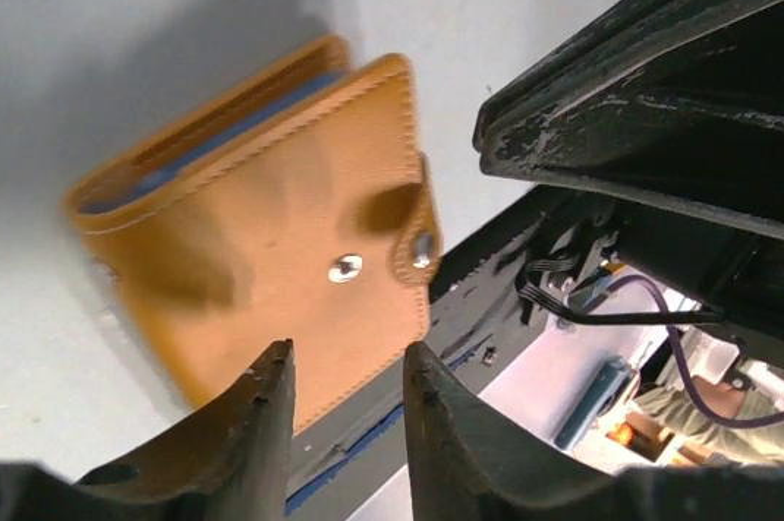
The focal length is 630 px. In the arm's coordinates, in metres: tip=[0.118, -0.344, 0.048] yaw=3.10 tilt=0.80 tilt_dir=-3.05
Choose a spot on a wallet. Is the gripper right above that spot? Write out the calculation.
Wallet: at (257, 223)
Spot straight below the gripper: (286, 308)
Offset right in the image ≈ -0.004 m
Offset up in the image ≈ 0.030 m
Image right, in the arm's axes = (cos(yaw), sin(yaw)) = (cos(3.10), sin(3.10)) = (-0.999, 0.042)
Image up, in the arm's axes = (-sin(yaw), cos(yaw)) = (-0.042, -0.999)
Move = offset right × image right + offset up × image up = -0.004 × (-0.999, 0.042) + 0.030 × (-0.042, -0.999) = (0.003, -0.030) m
Target = tip + move = (0.118, -0.344) + (0.003, -0.030) = (0.121, -0.374) m
Distance to move = √(0.003² + (-0.030)²) = 0.030 m
Lined up (within 0.02 m)? 0.030 ≥ 0.02, so no
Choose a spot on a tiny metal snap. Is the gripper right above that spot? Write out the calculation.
Tiny metal snap: at (343, 271)
Spot straight below the gripper: (286, 308)
Offset right in the image ≈ 0.018 m
Offset up in the image ≈ 0.003 m
Image right, in the arm's axes = (cos(yaw), sin(yaw)) = (cos(3.10), sin(3.10)) = (-0.999, 0.042)
Image up, in the arm's axes = (-sin(yaw), cos(yaw)) = (-0.042, -0.999)
Move = offset right × image right + offset up × image up = 0.018 × (-0.999, 0.042) + 0.003 × (-0.042, -0.999) = (-0.018, -0.002) m
Target = tip + move = (0.118, -0.344) + (-0.018, -0.002) = (0.100, -0.346) m
Distance to move = √((-0.018)² + (-0.002)²) = 0.018 m
Lined up (within 0.02 m)? 0.018 < 0.02, so yes
